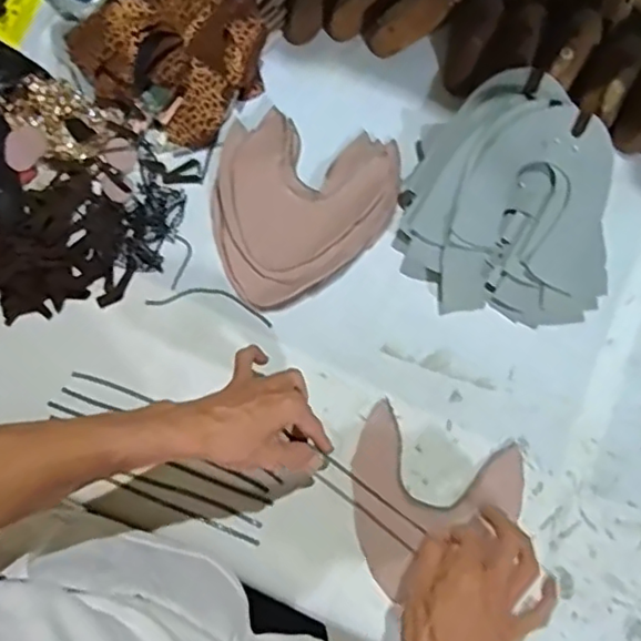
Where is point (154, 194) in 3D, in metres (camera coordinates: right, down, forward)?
(-0.182, -0.138, 0.710)

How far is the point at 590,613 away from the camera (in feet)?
2.098

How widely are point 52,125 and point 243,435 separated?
1.373 feet

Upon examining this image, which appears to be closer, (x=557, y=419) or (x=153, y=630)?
(x=153, y=630)

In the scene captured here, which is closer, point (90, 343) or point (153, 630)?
point (153, 630)

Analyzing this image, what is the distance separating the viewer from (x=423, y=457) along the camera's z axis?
0.668m

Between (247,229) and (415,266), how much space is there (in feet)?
0.596

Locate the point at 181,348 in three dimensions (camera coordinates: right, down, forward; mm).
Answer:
(-142, 28, 674)

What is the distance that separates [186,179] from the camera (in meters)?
0.723

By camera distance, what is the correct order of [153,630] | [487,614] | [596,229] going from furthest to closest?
[596,229] → [487,614] → [153,630]

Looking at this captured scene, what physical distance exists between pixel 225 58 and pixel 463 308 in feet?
1.202

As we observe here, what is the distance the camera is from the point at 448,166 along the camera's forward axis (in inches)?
26.63

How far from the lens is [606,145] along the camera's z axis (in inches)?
25.16

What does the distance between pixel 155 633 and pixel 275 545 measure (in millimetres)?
244

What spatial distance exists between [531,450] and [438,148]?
12.80 inches

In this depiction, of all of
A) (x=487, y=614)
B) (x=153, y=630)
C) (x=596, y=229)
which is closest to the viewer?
(x=153, y=630)

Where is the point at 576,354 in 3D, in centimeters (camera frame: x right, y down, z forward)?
(26.4, 3.4, 69.3)

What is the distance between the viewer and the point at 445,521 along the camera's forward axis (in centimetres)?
64.5

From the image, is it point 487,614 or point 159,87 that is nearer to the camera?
point 487,614

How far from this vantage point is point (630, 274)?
0.707 metres

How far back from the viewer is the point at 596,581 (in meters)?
0.641

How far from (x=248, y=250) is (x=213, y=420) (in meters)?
0.229

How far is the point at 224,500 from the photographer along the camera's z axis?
2.136 ft
